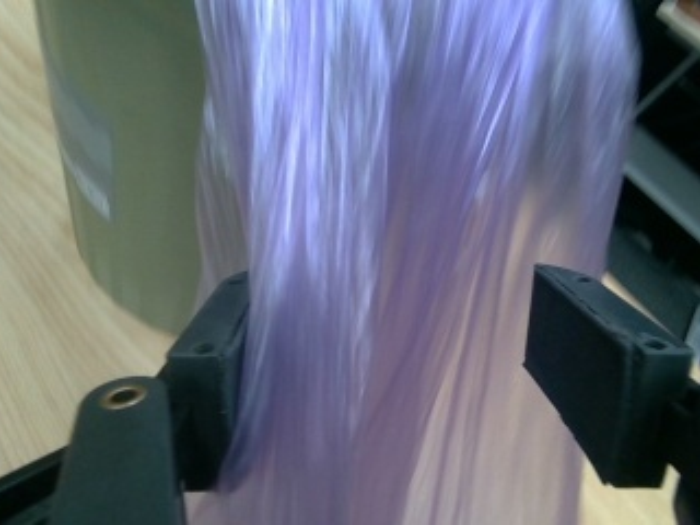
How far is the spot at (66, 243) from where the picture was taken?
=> about 9.7 inches
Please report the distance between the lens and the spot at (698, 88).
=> about 62.9 inches
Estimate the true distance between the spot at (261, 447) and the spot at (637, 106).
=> about 77.1 inches
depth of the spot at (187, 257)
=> about 7.3 inches
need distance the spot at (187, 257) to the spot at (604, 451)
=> about 6.1 inches
